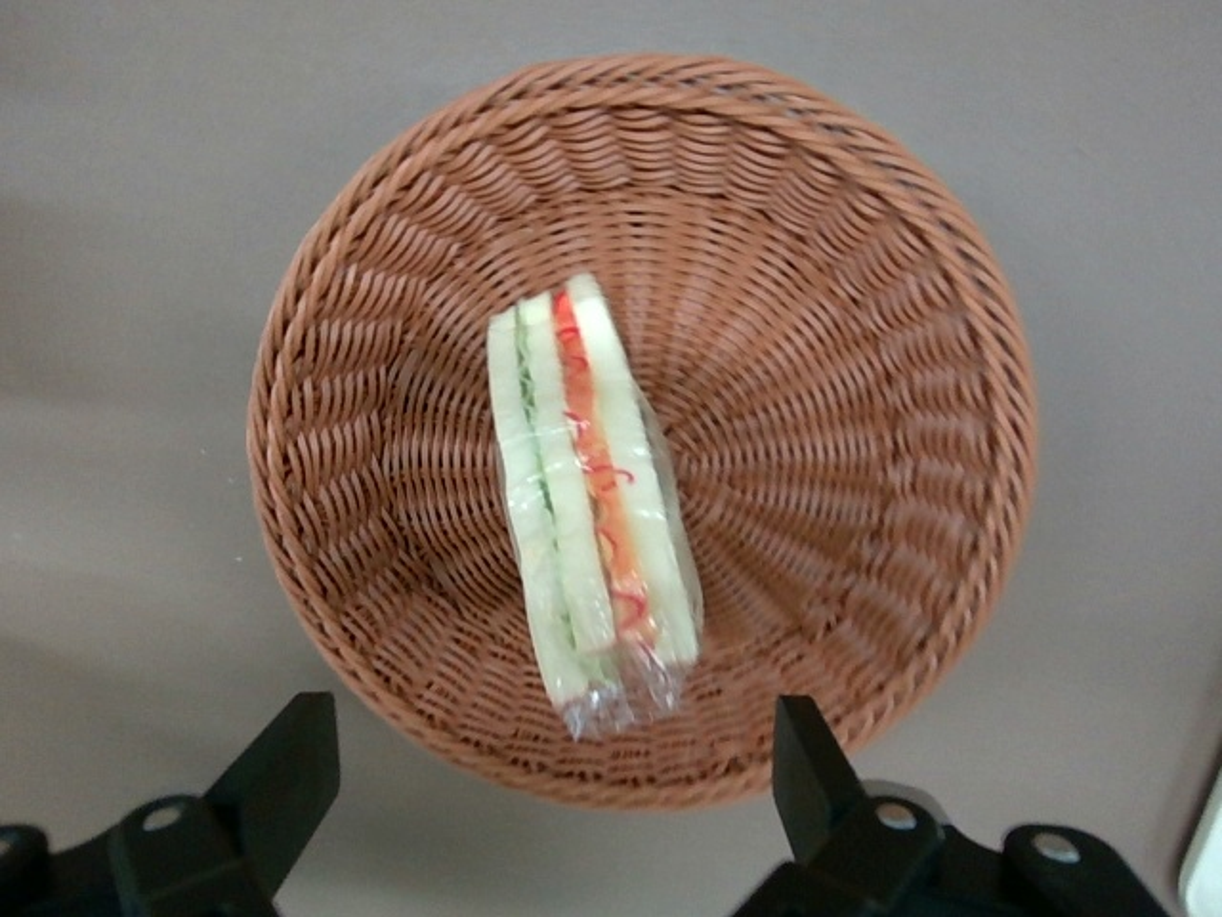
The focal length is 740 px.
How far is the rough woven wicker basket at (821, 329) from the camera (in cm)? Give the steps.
Physical size ≈ 28.6 cm
Edges: (249, 431), (1032, 431)
Apparent size = 1032 - 249 = 783 px
Depth = focal length × physical size / apparent size = 740 × 28.6 / 783 = 27.0 cm
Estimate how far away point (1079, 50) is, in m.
0.283
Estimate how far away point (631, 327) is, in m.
0.298
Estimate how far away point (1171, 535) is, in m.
0.338
